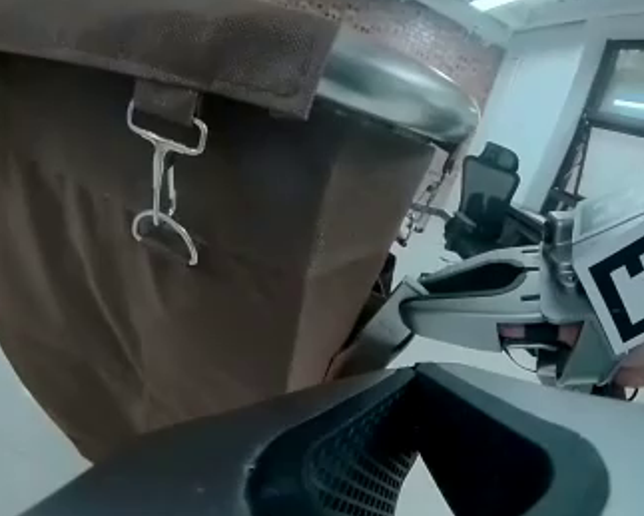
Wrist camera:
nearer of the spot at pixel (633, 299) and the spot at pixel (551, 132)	the spot at pixel (633, 299)
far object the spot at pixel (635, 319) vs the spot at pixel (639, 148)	the spot at pixel (639, 148)
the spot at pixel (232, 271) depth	5.0 inches
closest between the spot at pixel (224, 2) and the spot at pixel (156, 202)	the spot at pixel (224, 2)
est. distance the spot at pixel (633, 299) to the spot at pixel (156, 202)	8.1 inches
